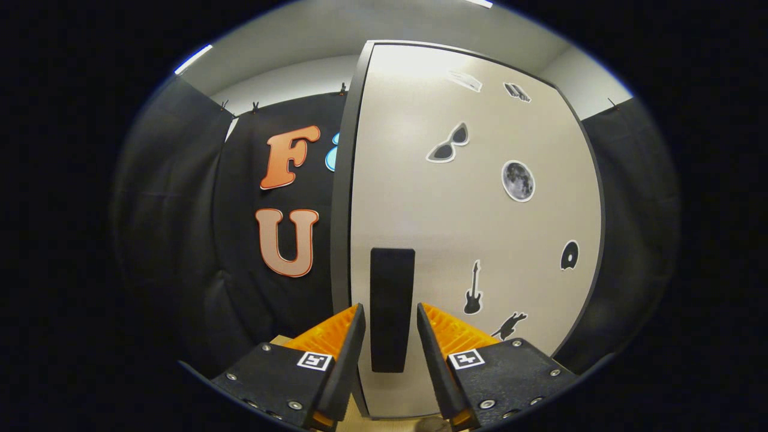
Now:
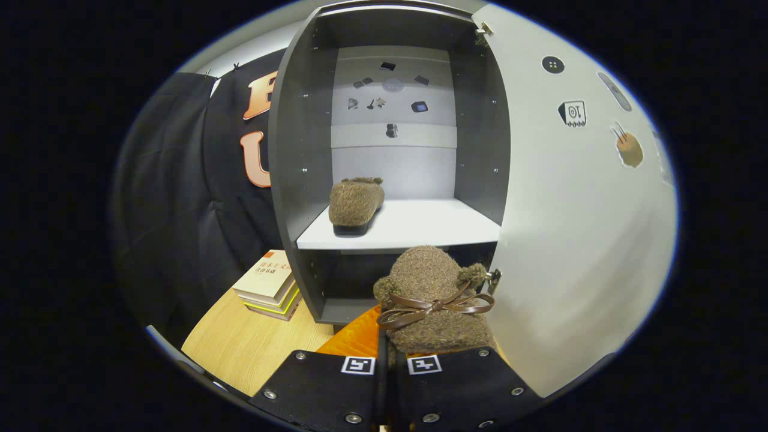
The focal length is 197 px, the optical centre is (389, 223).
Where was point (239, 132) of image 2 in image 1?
[255, 203]
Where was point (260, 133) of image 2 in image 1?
[279, 212]
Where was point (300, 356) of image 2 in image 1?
on the gripper
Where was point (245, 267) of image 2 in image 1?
[253, 341]
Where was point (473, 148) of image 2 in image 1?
hidden
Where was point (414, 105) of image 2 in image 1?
hidden
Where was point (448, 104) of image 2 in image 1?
hidden
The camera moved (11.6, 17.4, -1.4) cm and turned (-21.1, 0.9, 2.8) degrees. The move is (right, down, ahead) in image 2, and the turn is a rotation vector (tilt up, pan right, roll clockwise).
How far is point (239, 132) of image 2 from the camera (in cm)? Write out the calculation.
In image 1: (255, 203)
Lens distortion: too large to triangulate
Depth: about 61.6 cm
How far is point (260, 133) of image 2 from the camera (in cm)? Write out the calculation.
In image 1: (279, 212)
Lens distortion: too large to triangulate
Depth: about 62.8 cm
